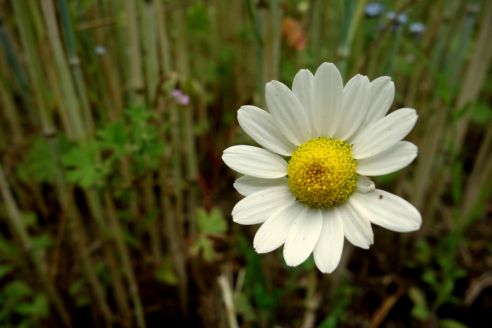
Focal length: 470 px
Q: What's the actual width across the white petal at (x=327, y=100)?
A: approximately 6 mm
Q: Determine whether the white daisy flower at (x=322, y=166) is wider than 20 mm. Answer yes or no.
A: yes
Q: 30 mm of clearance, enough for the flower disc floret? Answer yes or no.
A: yes
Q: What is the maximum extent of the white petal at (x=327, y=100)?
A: approximately 14 mm
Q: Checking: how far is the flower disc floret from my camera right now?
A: approximately 86 mm
